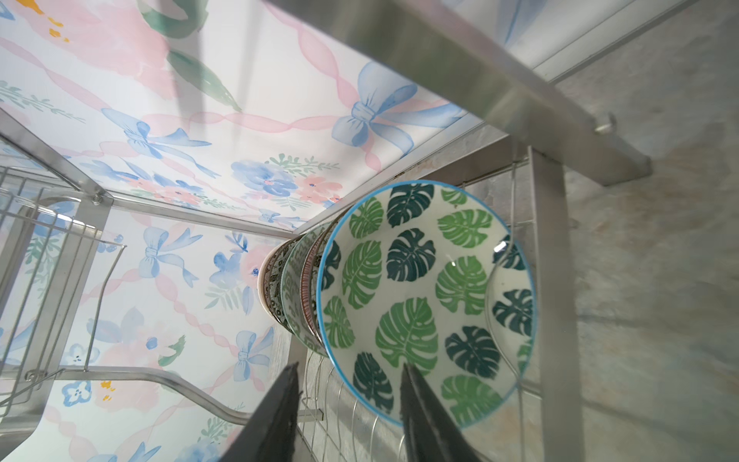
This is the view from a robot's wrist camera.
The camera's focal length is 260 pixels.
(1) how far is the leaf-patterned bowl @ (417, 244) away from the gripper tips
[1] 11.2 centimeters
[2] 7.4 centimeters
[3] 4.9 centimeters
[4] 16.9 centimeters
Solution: 1
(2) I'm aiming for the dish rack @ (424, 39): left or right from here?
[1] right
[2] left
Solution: 1
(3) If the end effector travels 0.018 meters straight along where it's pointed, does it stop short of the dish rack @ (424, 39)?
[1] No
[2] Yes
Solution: 2
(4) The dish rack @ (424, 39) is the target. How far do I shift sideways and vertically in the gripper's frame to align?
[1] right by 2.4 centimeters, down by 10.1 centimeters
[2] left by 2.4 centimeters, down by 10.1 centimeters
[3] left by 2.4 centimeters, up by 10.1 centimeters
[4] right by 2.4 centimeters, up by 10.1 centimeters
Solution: 4
